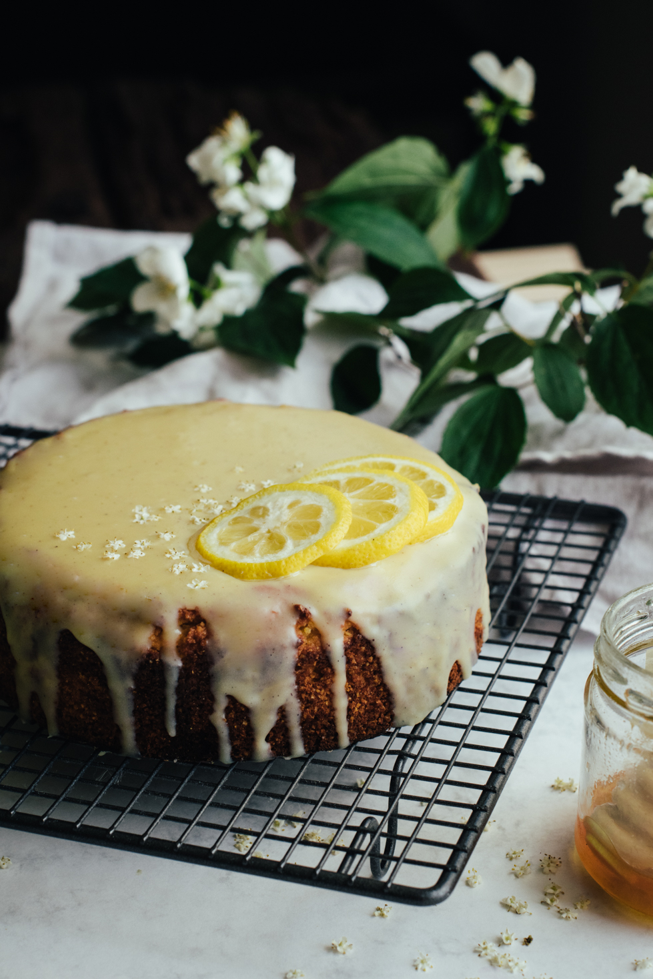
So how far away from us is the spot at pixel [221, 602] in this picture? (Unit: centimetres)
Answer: Roughly 52 centimetres.
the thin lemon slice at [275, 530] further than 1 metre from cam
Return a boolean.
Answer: False
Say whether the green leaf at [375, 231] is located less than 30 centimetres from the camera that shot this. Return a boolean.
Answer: False
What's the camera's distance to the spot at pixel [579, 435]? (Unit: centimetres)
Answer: Roughly 68 centimetres.
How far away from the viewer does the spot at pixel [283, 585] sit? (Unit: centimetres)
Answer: Roughly 53 centimetres.
